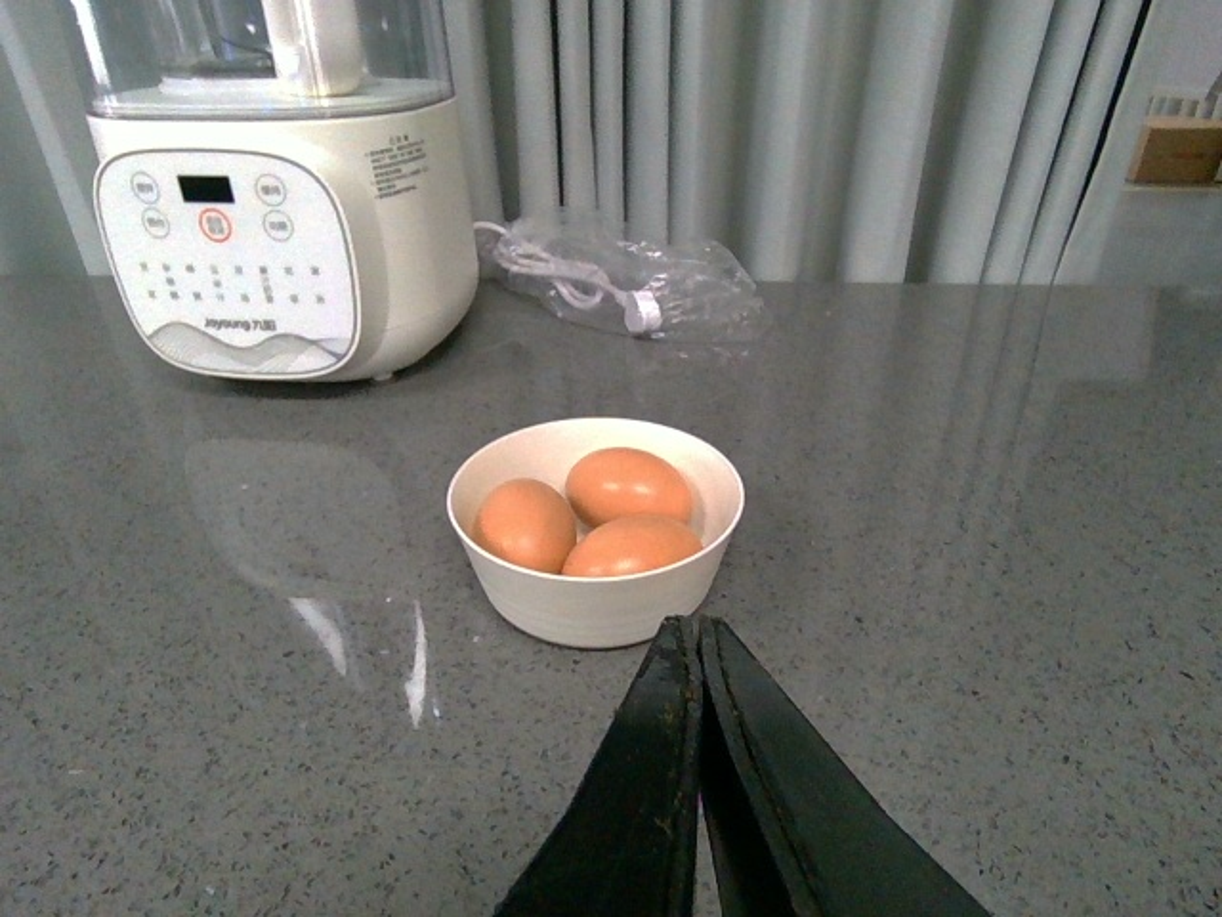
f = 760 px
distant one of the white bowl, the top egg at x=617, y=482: The top egg
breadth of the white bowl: 109 millimeters
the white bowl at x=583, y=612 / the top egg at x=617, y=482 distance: 74 millimeters
